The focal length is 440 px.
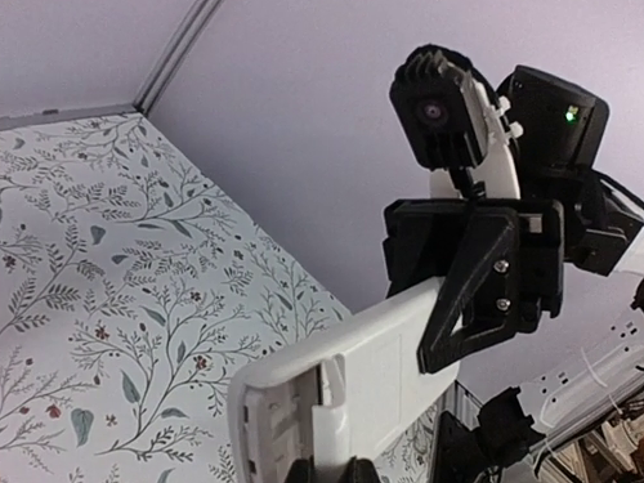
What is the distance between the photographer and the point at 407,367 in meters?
0.16

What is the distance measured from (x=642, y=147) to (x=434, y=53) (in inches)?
22.66

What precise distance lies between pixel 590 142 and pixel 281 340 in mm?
410

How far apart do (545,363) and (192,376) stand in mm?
628

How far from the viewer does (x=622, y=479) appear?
1.47 metres

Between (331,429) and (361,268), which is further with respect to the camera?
(361,268)

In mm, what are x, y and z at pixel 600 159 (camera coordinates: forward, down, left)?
(572, -129, -425)

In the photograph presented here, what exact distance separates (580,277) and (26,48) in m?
0.89

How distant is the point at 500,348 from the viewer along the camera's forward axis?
2.407ft

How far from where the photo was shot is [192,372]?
408 mm

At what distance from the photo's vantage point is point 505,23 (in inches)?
21.98

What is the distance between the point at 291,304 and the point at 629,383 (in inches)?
24.83

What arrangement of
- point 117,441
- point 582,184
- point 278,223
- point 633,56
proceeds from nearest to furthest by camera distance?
point 582,184 < point 117,441 < point 633,56 < point 278,223

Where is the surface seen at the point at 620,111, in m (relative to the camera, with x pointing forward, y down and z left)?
(0.541, -0.200, -0.450)

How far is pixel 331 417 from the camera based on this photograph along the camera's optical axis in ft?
0.29

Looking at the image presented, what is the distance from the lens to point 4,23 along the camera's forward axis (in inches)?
14.57

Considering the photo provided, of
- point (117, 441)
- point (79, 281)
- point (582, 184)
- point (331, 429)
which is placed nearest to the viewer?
point (331, 429)

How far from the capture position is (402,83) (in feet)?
0.60

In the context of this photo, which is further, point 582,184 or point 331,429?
point 582,184

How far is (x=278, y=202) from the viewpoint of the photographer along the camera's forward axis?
740mm

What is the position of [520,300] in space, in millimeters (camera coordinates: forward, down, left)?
(209, 30, -102)

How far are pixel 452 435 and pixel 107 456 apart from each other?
502 mm

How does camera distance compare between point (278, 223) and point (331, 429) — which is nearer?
point (331, 429)
